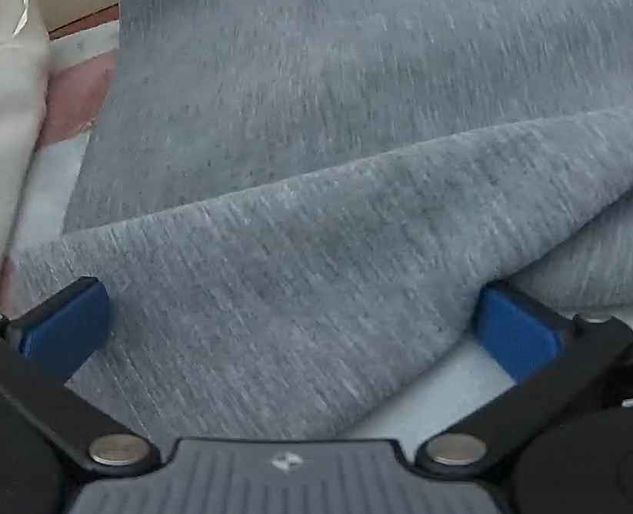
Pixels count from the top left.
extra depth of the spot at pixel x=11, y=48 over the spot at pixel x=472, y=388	8.9 cm
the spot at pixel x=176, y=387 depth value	14.8 cm
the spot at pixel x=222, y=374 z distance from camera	14.8 cm
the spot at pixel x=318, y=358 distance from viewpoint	14.7 cm
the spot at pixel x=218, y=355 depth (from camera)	14.9 cm
